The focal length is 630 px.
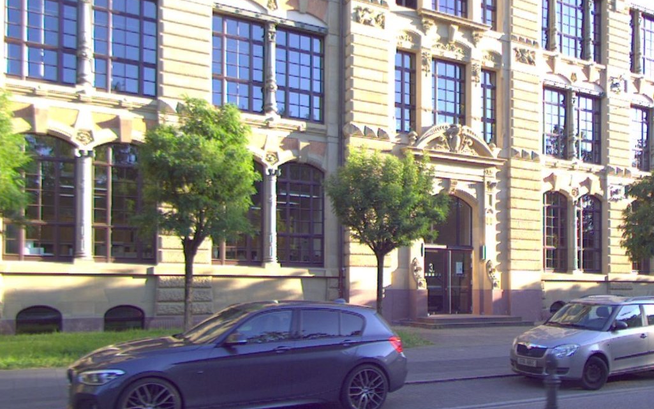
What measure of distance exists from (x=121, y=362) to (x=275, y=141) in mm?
15531

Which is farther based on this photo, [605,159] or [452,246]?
[605,159]

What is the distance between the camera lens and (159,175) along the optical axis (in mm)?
14716

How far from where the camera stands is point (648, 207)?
20.6 m

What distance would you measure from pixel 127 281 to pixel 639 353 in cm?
1463

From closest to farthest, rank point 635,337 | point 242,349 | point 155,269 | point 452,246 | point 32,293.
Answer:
point 242,349 → point 635,337 → point 32,293 → point 155,269 → point 452,246

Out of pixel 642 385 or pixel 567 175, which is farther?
pixel 567 175

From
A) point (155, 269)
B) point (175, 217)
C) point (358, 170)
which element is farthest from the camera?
point (155, 269)

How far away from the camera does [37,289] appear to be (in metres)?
18.6

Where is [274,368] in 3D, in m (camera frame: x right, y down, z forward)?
(-0.62, 1.92, 7.63)

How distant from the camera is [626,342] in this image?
34.1ft

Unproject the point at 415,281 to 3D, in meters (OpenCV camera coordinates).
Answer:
(3.26, 2.66, 22.65)

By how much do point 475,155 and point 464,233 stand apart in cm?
496

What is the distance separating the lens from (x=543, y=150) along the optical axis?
27.6m

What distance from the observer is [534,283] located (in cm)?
2539

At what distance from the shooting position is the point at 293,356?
774 cm

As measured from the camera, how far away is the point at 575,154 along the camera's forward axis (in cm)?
2767

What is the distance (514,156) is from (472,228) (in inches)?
137

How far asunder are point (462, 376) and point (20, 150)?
9803 mm

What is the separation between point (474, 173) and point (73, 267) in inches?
574

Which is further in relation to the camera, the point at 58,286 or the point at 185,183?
the point at 58,286

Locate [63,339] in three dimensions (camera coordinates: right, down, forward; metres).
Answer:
(-5.61, 2.82, 14.13)

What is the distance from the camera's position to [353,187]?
52.9 feet
